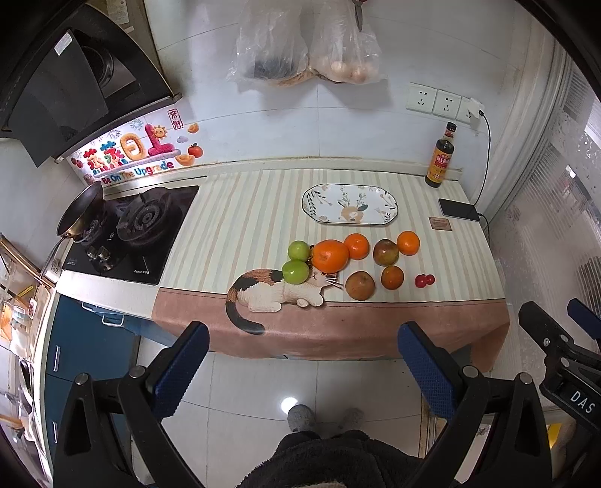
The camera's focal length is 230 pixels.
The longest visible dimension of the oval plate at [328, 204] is 284 millimeters.
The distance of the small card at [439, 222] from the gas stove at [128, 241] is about 1006 millimeters.
